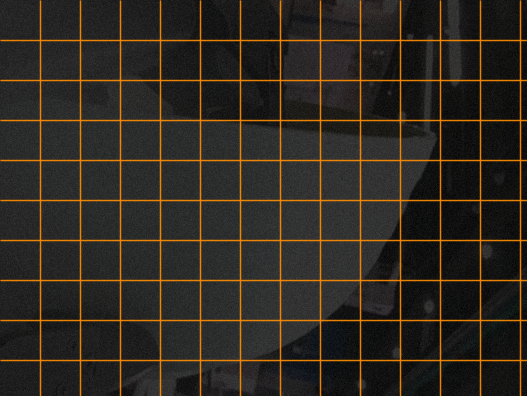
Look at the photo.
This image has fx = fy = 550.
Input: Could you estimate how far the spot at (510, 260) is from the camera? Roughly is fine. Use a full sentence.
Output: The distance between the lens and the spot at (510, 260) is 4.8 m.
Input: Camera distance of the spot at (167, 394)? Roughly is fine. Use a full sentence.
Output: The scene depth at the spot at (167, 394) is 1.8 m.
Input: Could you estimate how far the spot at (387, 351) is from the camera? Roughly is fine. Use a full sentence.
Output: Along the camera's viewing axis, the spot at (387, 351) is 6.6 m out.
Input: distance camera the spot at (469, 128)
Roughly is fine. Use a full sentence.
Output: The range from the camera to the spot at (469, 128) is 5.6 m.
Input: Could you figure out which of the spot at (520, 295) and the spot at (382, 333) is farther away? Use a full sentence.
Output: Of the spot at (520, 295) and the spot at (382, 333), the one with the larger depth is the spot at (382, 333).
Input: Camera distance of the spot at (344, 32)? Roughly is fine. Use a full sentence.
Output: The spot at (344, 32) appears at a camera distance of 5.3 m.
